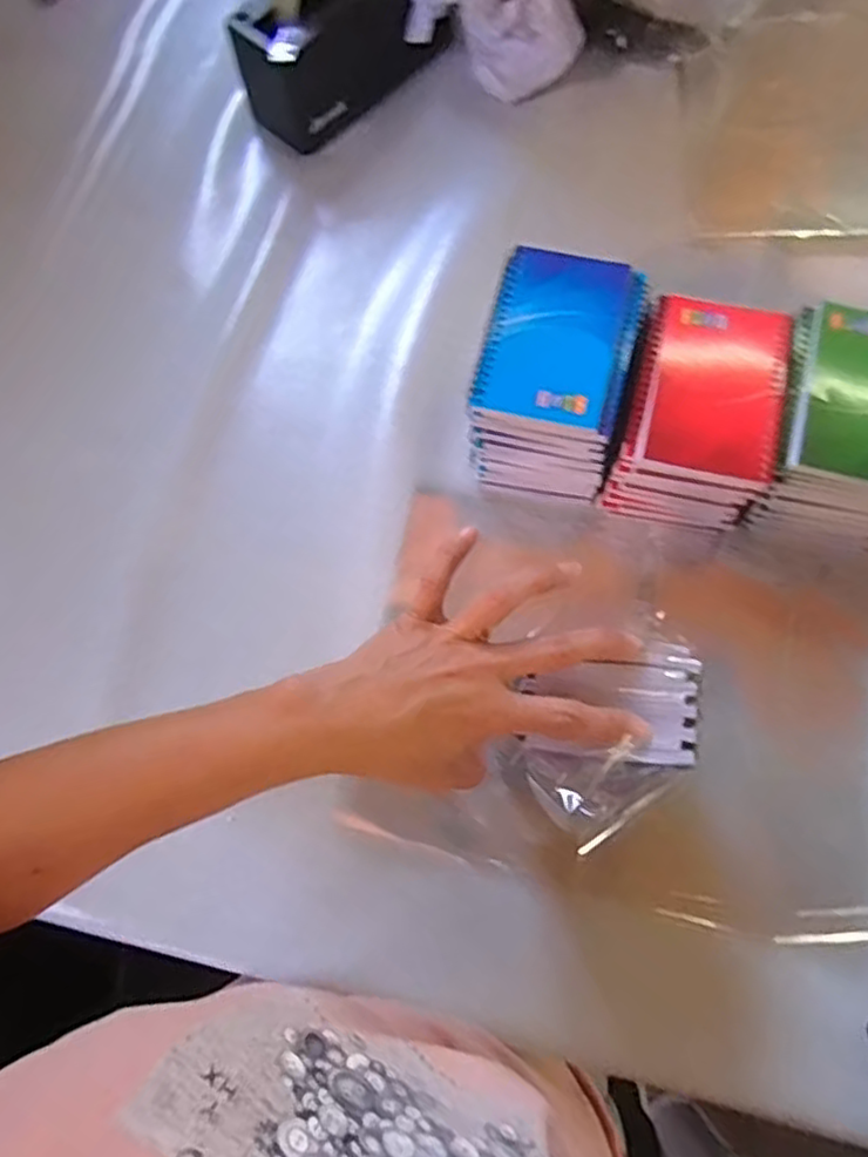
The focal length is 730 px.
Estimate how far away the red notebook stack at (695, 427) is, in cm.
51.3
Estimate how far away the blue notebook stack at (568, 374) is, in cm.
51.6
